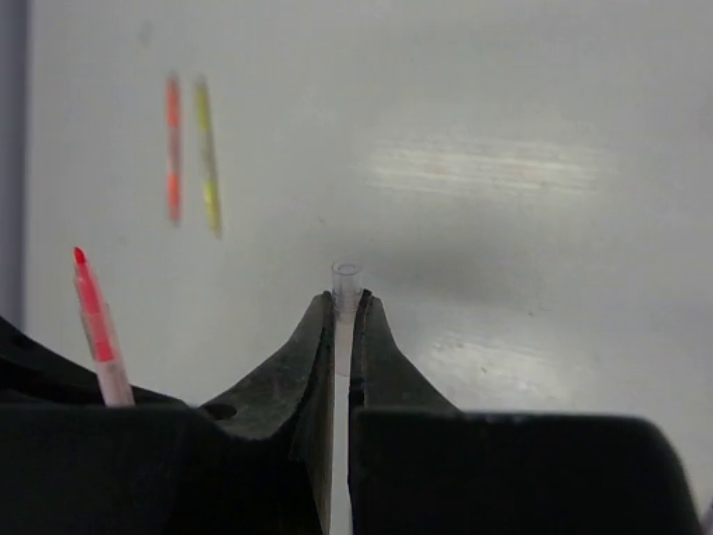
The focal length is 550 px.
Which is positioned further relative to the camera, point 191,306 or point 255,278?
point 191,306

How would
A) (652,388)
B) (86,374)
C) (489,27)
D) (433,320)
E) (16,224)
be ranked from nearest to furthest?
(86,374) → (652,388) → (489,27) → (433,320) → (16,224)

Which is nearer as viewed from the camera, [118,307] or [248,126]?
[248,126]

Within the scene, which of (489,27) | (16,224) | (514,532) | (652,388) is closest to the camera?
(514,532)

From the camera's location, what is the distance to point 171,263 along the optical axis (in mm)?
555

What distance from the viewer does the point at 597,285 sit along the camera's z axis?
1.066 feet

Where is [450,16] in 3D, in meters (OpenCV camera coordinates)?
(0.064, -0.171, 0.364)

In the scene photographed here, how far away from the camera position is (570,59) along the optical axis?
0.32 meters

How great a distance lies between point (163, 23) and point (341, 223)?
296mm

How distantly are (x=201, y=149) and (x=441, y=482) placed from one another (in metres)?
0.52

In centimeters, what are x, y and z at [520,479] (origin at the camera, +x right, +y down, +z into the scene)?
(0.9, 1.2, 3.2)

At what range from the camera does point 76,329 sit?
0.67m

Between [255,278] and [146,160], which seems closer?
[255,278]

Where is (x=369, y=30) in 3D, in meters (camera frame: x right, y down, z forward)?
(0.009, -0.177, 0.401)

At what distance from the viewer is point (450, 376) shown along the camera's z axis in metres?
0.39

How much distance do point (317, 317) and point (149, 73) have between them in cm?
52.1

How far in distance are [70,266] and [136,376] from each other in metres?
0.17

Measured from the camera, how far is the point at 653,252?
0.31 m

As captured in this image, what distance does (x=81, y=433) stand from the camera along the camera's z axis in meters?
0.03

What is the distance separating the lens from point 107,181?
2.007 ft

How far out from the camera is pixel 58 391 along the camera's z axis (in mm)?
242

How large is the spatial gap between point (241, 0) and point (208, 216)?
0.20 metres

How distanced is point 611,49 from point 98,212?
0.55 m
